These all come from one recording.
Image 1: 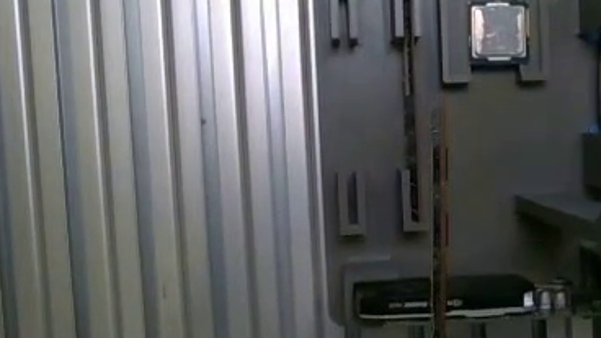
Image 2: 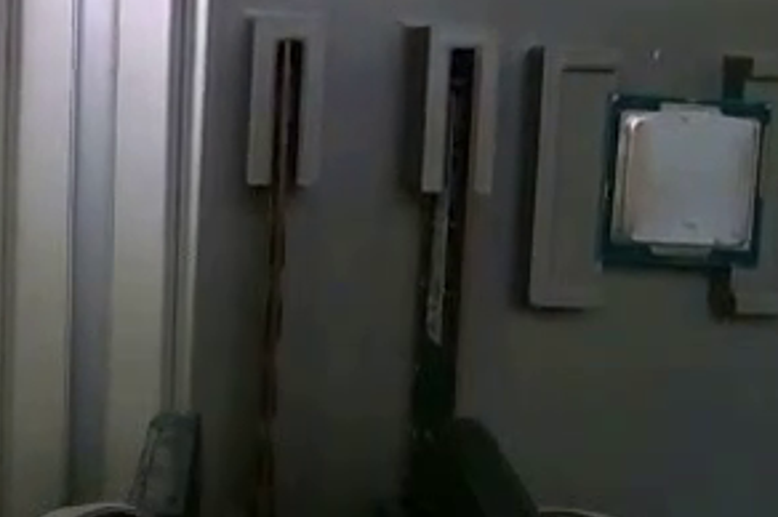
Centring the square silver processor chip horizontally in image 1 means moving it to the left.
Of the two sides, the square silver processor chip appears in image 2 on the right.
